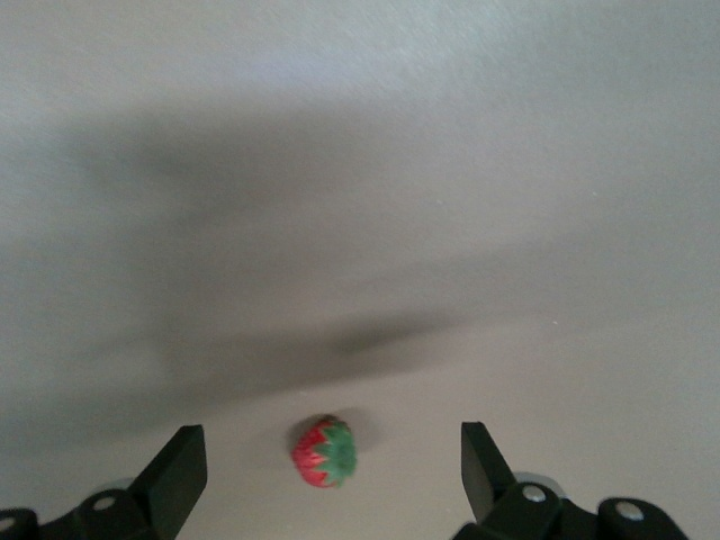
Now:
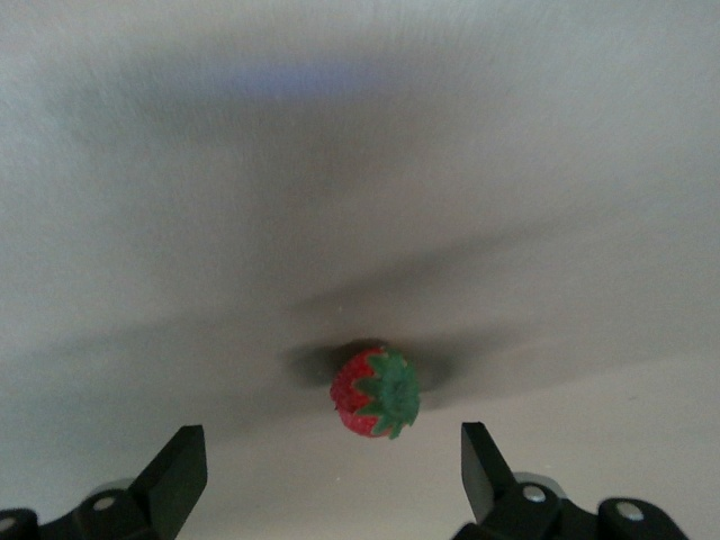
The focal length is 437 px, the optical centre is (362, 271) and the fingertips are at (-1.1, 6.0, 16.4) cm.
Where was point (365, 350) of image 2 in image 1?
[319, 422]
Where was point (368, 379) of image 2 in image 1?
[321, 444]
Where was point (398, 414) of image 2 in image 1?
[342, 470]
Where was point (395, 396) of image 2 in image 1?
[340, 457]
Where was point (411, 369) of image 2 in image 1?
[351, 437]
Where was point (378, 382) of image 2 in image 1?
[328, 446]
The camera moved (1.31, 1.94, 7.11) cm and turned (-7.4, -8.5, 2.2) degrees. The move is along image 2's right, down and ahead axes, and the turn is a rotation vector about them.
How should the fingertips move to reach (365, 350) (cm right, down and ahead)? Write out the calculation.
Match in image 1: (319, 422)
Lens distortion: small
Without the rotation = (319, 422) rotated by (7.4, 8.5, -2.2) degrees = (389, 361)
Shift in x = 389 − 365 = 24 px
Pixels from centre = 389 − 362 = 27 px
Depth = (focal length × move right − pixels from centre × move ahead) ÷ shift = (437 × 1.31 − 27 × 7.11) ÷ 24 = (572.47 − 191.97) ÷ 24 = 380.5 ÷ 24 = 15.9 cm
Right of the camera = (x − centre x) × depth ÷ focal length = (365 − 362) × 15.9 ÷ 437 = 0.1 cm
Down from the camera = (y − centre y) × depth ÷ focal length = (350 − 271) × 15.9 ÷ 437 = 2.9 cm
Offset = (right, down, depth) − fingertips = (0.1, 2.9, 15.9) − (-1.1, 6.0, 16.4) = (1.2, -3.1, -0.5) cm
Between the fingers? no
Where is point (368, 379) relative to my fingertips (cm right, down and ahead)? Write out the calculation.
Match in image 1: (321, 444)
Lens distortion: small
Without the rotation = (321, 444) rotated by (7.4, 8.5, -2.2) degrees = (392, 381)
Shift in x = 392 − 368 = 24 px
Pixels from centre = 392 − 362 = 30 px
Depth = (focal length × move right − pixels from centre × move ahead) ÷ shift = (437 × 1.31 − 30 × 7.11) ÷ 24 = (572.47 − 213.3) ÷ 24 = 359.17 ÷ 24 = 15.0 cm
Right of the camera = (x − centre x) × depth ÷ focal length = (368 − 362) × 15.0 ÷ 437 = 0.2 cm
Down from the camera = (y − centre y) × depth ÷ focal length = (379 − 271) × 15.0 ÷ 437 = 3.7 cm
Offset = (right, down, depth) − fingertips = (0.2, 3.7, 15.0) − (-1.1, 6.0, 16.4) = (1.3, -2.3, -1.4) cm
Between the fingers? no
